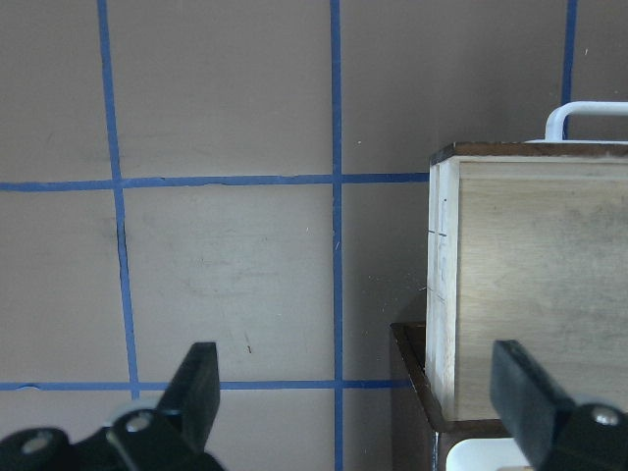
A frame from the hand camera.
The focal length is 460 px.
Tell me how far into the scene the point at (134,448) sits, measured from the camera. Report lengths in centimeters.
8.9 cm
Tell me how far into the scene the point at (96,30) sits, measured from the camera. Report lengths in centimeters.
46.9 cm
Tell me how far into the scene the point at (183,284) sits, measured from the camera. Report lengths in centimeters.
50.7 cm
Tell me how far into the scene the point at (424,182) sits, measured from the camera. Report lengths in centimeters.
48.7 cm
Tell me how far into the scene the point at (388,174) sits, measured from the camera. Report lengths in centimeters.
48.7 cm
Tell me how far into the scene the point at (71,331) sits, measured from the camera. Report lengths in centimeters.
51.7 cm
